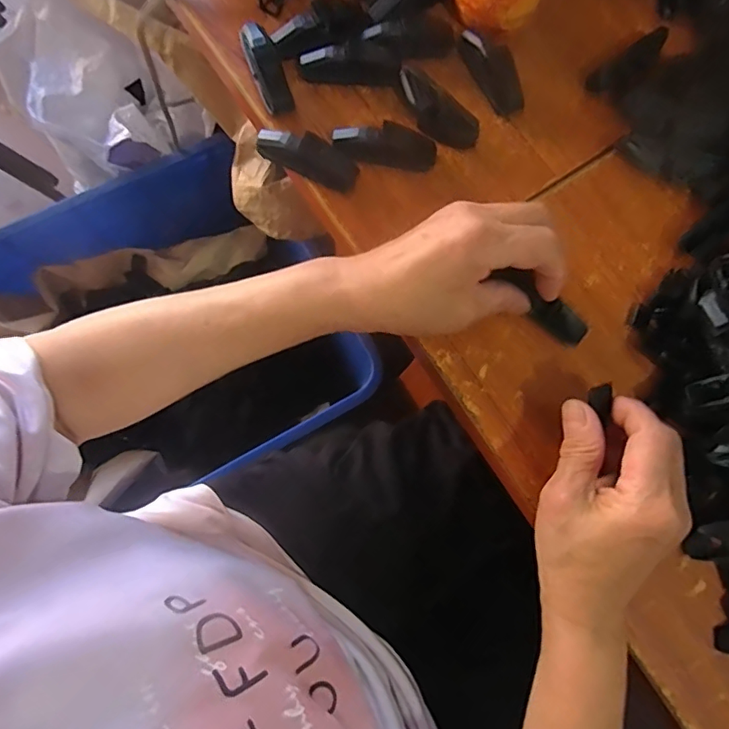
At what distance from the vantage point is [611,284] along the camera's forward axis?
0.368 m

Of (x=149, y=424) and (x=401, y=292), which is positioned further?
(x=149, y=424)

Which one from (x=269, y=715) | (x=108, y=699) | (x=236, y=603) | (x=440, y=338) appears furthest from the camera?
(x=440, y=338)

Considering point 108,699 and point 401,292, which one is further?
point 401,292

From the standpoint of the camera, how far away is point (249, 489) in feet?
1.361

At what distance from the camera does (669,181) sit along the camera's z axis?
38.5 cm

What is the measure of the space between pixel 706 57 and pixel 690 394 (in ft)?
0.908

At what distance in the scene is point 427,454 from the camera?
0.428 m

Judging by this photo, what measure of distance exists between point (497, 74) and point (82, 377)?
0.362m

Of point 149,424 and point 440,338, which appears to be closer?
point 440,338

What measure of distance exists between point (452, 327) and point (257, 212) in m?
0.338

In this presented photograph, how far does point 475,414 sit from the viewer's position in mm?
345

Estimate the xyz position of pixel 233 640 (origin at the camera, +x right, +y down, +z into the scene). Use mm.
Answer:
(-64, 135, 251)

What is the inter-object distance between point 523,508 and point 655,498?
3.34 inches

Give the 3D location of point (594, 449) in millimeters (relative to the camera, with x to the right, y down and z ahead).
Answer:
(134, 49, 300)

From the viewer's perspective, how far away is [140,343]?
0.311 meters

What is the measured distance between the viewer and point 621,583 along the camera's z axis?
0.280 m

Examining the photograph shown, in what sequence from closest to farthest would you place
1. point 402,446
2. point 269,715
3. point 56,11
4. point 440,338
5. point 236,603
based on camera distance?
point 269,715
point 236,603
point 440,338
point 402,446
point 56,11

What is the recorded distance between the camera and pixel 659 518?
0.859 ft

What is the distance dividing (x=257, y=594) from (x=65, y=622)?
0.356ft

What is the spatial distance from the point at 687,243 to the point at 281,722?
398 mm

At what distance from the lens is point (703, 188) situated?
379mm

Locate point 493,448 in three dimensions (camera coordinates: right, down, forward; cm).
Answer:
(8.6, 5.6, 34.2)
